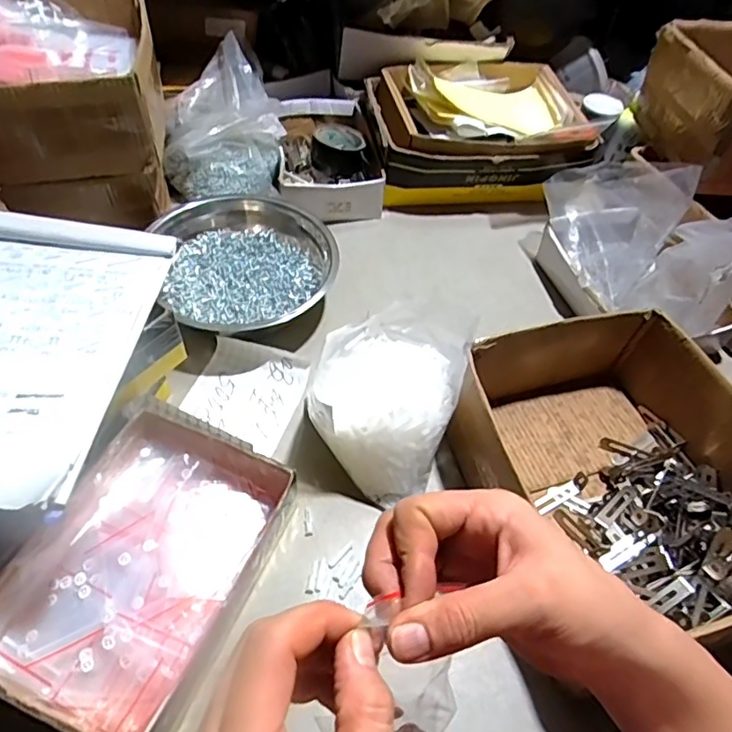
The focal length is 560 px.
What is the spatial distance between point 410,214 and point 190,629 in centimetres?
66.8

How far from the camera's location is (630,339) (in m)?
0.66

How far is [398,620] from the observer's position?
0.794ft

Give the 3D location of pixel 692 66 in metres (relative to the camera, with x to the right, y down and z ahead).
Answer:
(0.418, -0.383, 0.719)

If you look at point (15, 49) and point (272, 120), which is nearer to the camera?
point (15, 49)

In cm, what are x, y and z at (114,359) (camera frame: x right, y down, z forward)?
(-21.7, -0.6, 48.5)

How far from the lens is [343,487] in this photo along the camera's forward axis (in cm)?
59.6

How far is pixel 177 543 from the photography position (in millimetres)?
505

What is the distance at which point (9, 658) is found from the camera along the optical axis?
0.45 metres

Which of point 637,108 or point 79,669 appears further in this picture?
point 637,108

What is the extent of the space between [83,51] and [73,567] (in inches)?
24.72

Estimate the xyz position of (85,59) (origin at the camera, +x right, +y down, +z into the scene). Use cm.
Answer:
(-35.3, -38.6, 70.9)

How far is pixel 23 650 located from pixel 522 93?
3.332ft

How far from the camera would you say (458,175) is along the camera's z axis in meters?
0.87

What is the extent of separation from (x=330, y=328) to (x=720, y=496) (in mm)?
476

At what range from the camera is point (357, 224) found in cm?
87.7

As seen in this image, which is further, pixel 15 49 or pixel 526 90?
pixel 526 90

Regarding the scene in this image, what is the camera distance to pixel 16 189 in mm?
692

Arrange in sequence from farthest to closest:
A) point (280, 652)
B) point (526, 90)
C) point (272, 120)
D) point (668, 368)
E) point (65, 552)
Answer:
point (526, 90) → point (272, 120) → point (668, 368) → point (65, 552) → point (280, 652)

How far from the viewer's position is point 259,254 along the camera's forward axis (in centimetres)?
79.3

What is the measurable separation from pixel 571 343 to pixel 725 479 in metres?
0.21

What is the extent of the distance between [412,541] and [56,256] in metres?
0.48

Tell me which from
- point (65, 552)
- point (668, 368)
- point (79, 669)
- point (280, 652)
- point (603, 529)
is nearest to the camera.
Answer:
point (280, 652)
